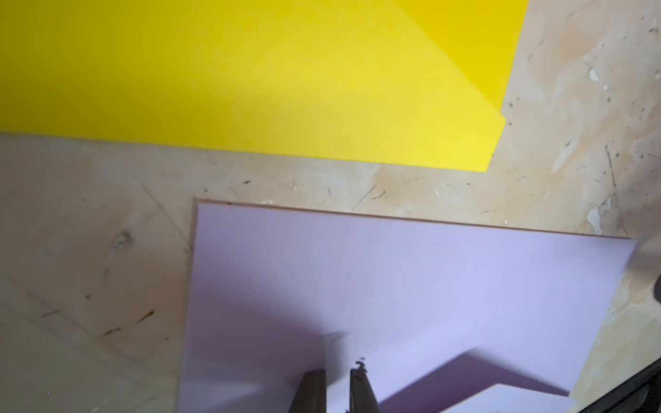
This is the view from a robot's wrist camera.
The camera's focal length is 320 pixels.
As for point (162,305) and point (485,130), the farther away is point (485,130).
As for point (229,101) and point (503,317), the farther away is point (503,317).
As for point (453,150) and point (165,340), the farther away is point (453,150).
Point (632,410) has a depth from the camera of 256mm.
